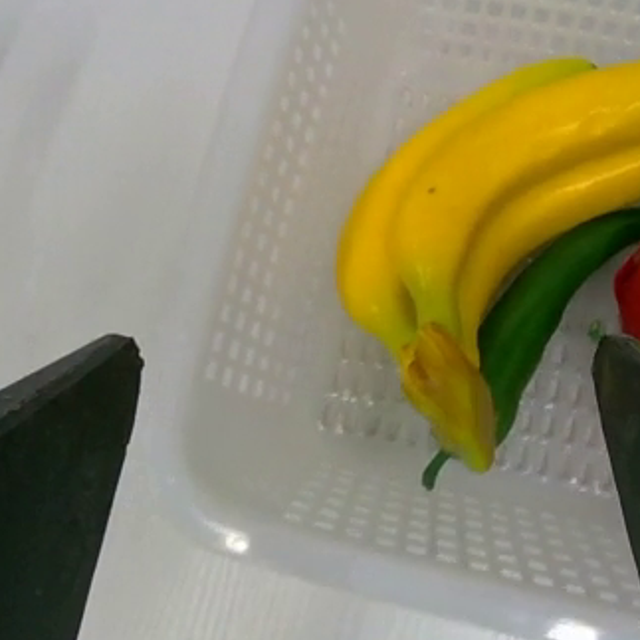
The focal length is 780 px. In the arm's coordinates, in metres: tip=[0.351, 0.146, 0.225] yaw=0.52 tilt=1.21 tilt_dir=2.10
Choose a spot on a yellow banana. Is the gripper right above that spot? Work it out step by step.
Yellow banana: at (585, 117)
Going straight down, the gripper lands at: (380, 442)
Error right in the picture ≈ 0.082 m
Error up in the picture ≈ 0.118 m
Picture right, in the arm's axes = (cos(yaw), sin(yaw)) = (cos(0.52), sin(0.52)) = (0.868, 0.497)
Picture up, in the arm's axes = (-sin(yaw), cos(yaw)) = (-0.497, 0.868)
Move = error right × picture right + error up × picture up = 0.082 × (0.868, 0.497) + 0.118 × (-0.497, 0.868) = (0.013, 0.143) m
New position = tip + move = (0.351, 0.146) + (0.013, 0.143) = (0.364, 0.289) m
Length of the move = √(0.013² + 0.143²) = 0.144 m
Lined up (within 0.02 m)? 0.144 ≥ 0.02, so no
